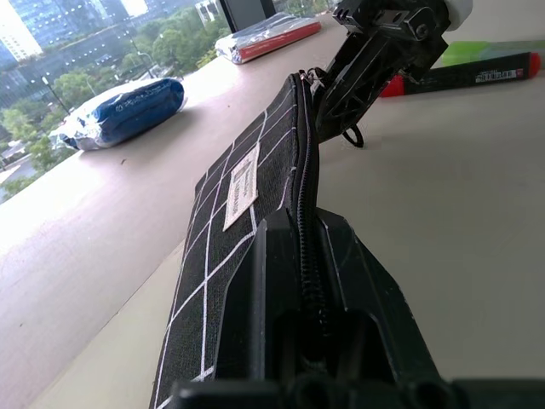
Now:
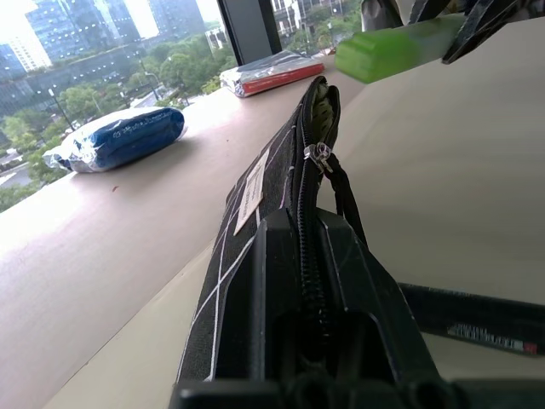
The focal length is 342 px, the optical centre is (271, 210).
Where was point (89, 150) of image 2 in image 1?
[94, 126]
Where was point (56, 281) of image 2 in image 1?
[79, 248]
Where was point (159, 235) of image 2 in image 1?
[172, 197]
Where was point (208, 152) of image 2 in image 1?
[210, 120]
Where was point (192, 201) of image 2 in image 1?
[200, 164]
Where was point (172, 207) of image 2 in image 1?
[182, 171]
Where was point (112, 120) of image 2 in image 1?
[113, 95]
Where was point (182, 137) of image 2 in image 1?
[183, 108]
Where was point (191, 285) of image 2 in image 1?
hidden
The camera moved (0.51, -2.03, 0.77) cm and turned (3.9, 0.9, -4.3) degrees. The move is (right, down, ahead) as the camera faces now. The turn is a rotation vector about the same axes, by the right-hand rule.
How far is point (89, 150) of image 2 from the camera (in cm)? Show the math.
Match in image 1: (94, 126)
Lens distortion: small
With the camera's turn undone = (94, 126) rotated by (-3.9, -0.9, 4.3) degrees = (96, 137)
Shift in y = 137 - 150 = -13 px
Pixels from centre = 137 - 210 = -73 px
Depth = (focal length * move down - pixels from centre * move ahead) / shift = (342 * (-2.03) - (-73) * 0.77) / (-13) = (-694.26 - (-56.21)) / (-13) = -638.05 / (-13) = 49.1 cm
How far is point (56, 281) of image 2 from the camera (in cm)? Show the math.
Match in image 1: (79, 248)
Lens distortion: small
With the camera's turn undone = (79, 248) rotated by (-3.9, -0.9, 4.3) degrees = (67, 257)
Shift in y = 257 - 281 = -24 px
Pixels from centre = 257 - 210 = 47 px
Depth = (focal length * move down - pixels from centre * move ahead) / shift = (342 * (-2.03) - 47 * 0.77) / (-24) = (-694.26 - 36.19) / (-24) = -730.45 / (-24) = 30.4 cm
